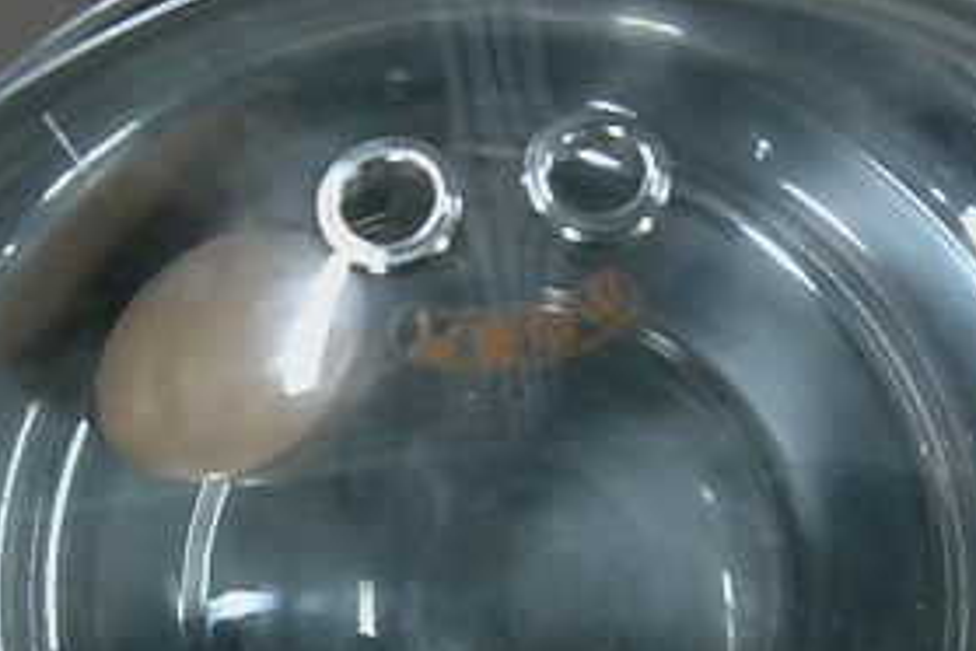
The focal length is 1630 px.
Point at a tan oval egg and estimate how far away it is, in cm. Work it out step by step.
Position in the image: (225, 362)
Opposite edges: (127, 460), (330, 257)
Size in pixels = sqrt((330 - 127)^2 + (460 - 257)^2) = 287 px
Real size ≈ 4.4 cm
Depth = focal length * real size / size in pixels = 1630 * 4.4 / 287 = 25.0 cm
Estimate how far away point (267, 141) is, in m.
0.218
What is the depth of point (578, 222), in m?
0.246
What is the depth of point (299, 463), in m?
0.263
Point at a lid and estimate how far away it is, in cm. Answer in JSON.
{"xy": [463, 309], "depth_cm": 26.0}
